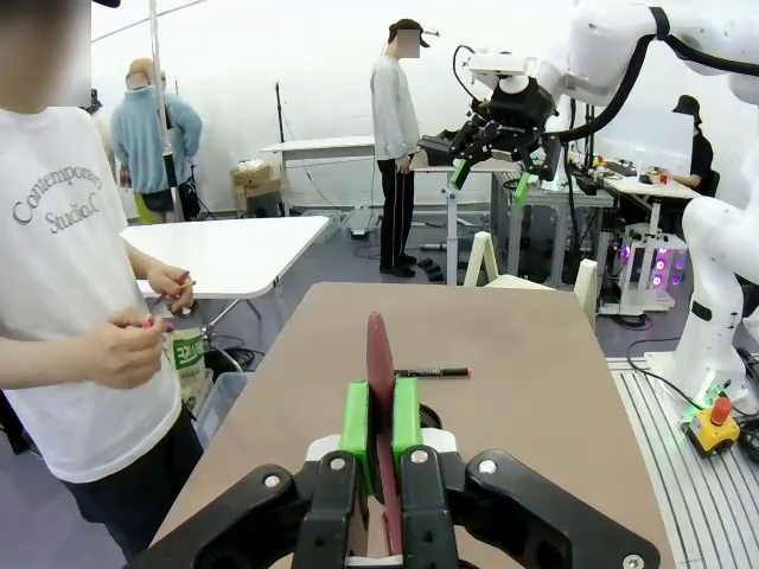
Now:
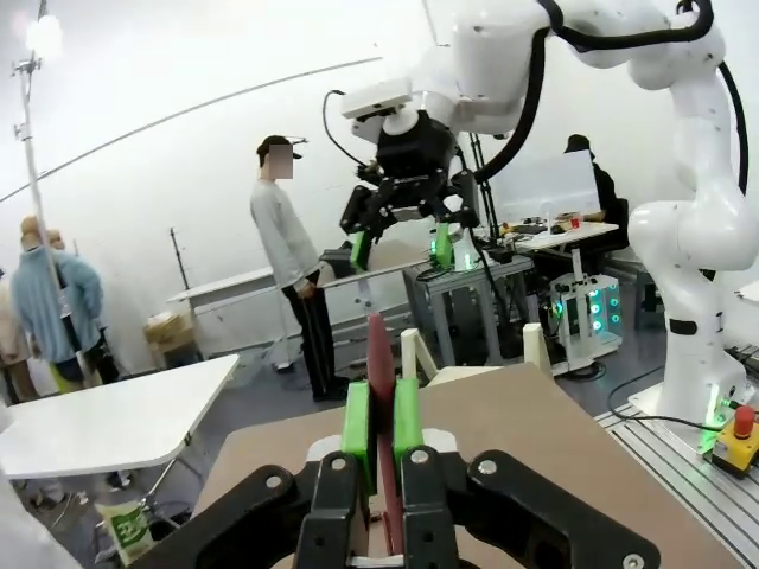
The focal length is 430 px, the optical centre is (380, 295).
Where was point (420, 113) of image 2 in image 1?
[530, 79]
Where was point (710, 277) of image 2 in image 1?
[740, 282]
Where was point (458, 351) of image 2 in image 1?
[523, 262]
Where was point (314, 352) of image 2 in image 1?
[393, 228]
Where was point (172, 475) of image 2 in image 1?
[234, 312]
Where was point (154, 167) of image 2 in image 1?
[270, 22]
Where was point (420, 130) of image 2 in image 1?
[527, 94]
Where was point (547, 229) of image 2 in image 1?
[636, 175]
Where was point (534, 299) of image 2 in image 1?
[606, 236]
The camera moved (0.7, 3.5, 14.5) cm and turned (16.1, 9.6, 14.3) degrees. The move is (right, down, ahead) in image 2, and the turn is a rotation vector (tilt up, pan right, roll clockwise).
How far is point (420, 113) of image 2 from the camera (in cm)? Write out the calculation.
Same point in image 1: (530, 79)
Lens distortion: too large to triangulate
Depth by eye ≈ 43.5 cm
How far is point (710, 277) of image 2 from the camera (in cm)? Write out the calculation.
Same point in image 1: (740, 282)
Lens distortion: too large to triangulate
Depth by eye ≈ 59.8 cm
